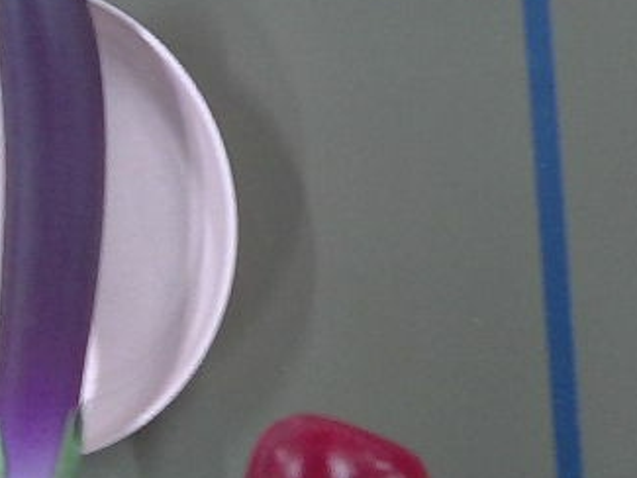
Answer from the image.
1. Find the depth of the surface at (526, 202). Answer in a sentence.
The camera sees the surface at (526, 202) at a depth of 0.361 metres.
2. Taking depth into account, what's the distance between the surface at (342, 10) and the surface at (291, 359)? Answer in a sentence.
distance from the surface at (342, 10) to the surface at (291, 359) is roughly 0.145 metres
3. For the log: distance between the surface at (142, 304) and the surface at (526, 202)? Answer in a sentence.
The surface at (142, 304) and the surface at (526, 202) are 0.164 metres apart.
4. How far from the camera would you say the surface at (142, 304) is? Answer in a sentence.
The picture puts the surface at (142, 304) at a depth of 0.385 metres.
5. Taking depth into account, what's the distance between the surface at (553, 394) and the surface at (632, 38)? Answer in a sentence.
Measured in 3D, the distance from the surface at (553, 394) to the surface at (632, 38) is 0.140 metres.
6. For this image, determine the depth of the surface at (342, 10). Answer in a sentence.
From the look of it, the surface at (342, 10) is 0.372 metres from the camera.
